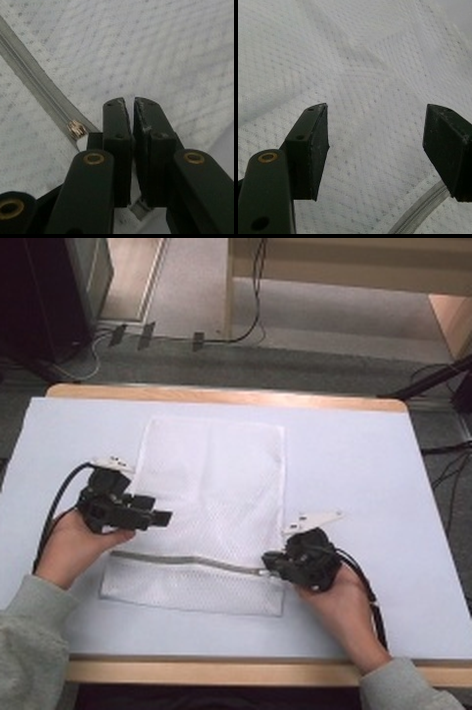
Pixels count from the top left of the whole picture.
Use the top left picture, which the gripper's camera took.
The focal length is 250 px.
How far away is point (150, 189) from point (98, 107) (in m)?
0.047

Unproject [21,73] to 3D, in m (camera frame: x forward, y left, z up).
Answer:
(0.129, 0.050, 0.023)

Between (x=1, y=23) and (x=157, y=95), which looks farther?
(x=1, y=23)

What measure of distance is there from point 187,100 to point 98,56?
1.98 inches

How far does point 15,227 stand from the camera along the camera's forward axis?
0.168ft

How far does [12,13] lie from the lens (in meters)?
0.155

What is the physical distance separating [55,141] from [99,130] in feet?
0.064

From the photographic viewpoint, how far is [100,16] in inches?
5.51

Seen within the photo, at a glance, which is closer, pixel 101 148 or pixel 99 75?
pixel 101 148

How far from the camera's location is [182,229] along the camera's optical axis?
6.7cm

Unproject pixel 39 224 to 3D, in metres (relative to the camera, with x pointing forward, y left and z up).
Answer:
(0.058, 0.018, -0.025)

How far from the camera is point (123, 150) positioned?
0.248 ft

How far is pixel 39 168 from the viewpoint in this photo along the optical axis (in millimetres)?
102

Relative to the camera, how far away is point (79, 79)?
0.121m

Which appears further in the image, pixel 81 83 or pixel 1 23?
pixel 1 23

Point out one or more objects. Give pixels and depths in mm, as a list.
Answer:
- small metal slider (76,128): 107 mm
- zip (14,54): 137 mm

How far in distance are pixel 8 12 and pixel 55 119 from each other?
9.1cm

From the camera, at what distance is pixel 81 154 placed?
0.072 meters
